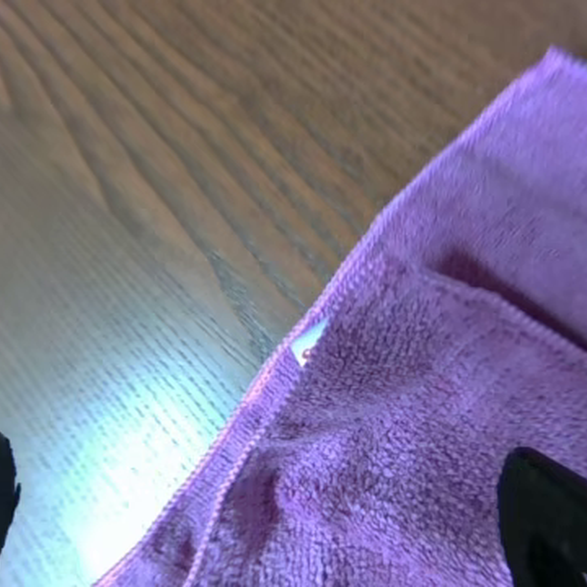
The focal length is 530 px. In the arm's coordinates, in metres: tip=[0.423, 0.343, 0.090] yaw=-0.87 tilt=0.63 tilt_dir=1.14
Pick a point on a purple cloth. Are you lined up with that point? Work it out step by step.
Purple cloth: pixel (547, 304)
Going straight down, the gripper lands at: (337, 427)
Gap right in the picture ≈ 0.068 m
Gap up in the picture ≈ 0.041 m
Picture right, in the arm's axes = (cos(yaw), sin(yaw)) = (cos(-0.87), sin(-0.87)) = (0.645, -0.764)
Picture up, in the arm's axes = (-sin(yaw), cos(yaw)) = (0.764, 0.645)
Move = gap right × picture right + gap up × picture up = 0.068 × (0.645, -0.764) + 0.041 × (0.764, 0.645) = (0.075, -0.026) m
Target = tip + move = (0.423, 0.343) + (0.075, -0.026) = (0.498, 0.317) m
Distance to move = √(0.075² + (-0.026)²) = 0.079 m
Lined up (within 0.02 m)? 0.079 ≥ 0.02, so no
